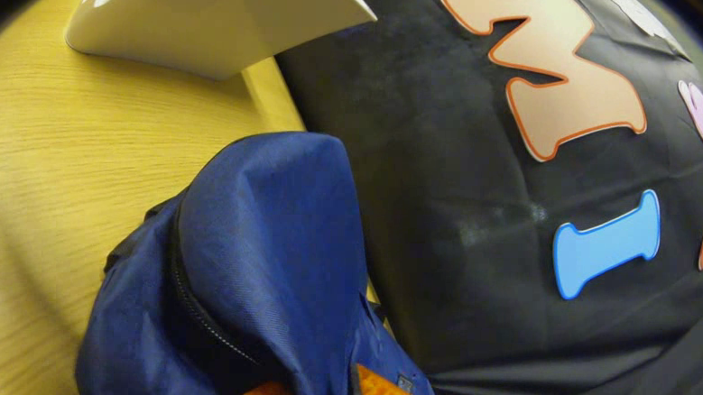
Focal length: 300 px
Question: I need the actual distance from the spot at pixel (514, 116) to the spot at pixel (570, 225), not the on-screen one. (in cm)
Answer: 22.6 cm.

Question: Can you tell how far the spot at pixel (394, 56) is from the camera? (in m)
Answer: 0.440 m.

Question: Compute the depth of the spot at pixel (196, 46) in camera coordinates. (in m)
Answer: 0.187 m.

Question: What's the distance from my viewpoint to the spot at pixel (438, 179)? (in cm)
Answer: 45.1 cm.

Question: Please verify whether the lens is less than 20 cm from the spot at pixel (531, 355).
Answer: No.

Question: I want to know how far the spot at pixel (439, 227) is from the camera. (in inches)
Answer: 18.0 in.

